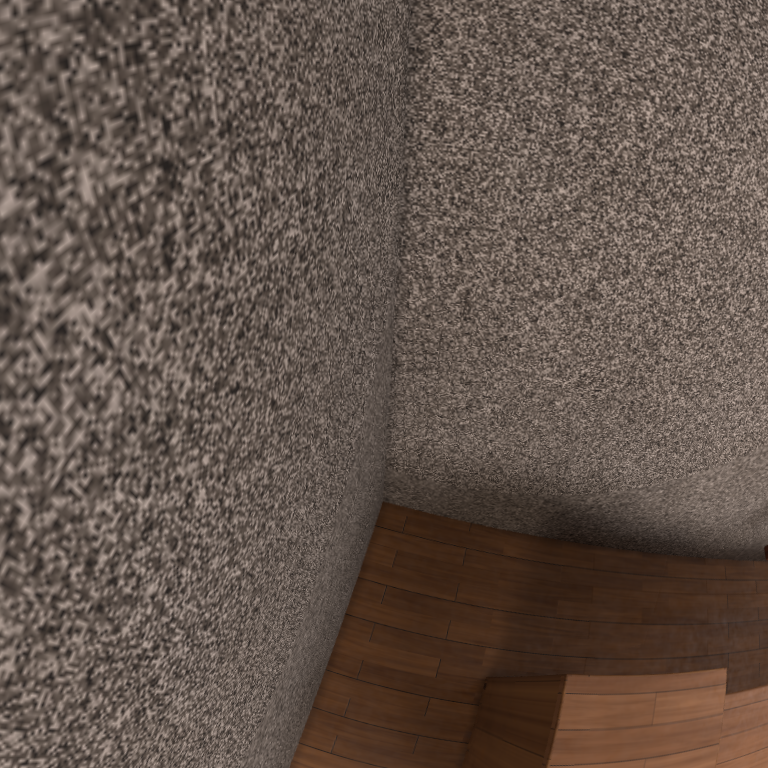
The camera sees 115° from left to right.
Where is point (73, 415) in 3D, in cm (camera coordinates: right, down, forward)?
(-18.2, 1.8, 17.3)

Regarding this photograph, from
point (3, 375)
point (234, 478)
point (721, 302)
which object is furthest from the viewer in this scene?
point (721, 302)

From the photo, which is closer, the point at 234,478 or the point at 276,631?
the point at 234,478

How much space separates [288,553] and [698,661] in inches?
95.31

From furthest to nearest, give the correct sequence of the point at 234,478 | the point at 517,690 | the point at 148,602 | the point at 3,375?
the point at 517,690, the point at 234,478, the point at 148,602, the point at 3,375

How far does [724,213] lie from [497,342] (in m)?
0.730

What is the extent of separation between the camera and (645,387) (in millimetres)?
1006

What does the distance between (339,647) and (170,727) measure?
1.461m

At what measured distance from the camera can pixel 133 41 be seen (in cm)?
12.1

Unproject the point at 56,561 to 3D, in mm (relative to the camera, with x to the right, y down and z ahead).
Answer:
(-206, 111, 160)

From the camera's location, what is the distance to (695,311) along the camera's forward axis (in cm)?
77.8

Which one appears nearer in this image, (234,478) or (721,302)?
(234,478)

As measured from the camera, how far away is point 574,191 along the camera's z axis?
0.703 metres

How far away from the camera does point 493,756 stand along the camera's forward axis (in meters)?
0.874

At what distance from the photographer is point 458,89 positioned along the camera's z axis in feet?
2.031

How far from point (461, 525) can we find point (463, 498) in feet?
0.872

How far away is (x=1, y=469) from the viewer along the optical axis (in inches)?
4.86

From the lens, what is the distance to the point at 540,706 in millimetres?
791

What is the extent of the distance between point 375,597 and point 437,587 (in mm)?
309

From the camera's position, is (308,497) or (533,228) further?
(533,228)

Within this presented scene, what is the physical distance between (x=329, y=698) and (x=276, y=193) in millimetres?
1881

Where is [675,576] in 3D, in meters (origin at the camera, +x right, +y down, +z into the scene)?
(1.746, 1.153, 1.629)

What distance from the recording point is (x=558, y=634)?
1.501 m
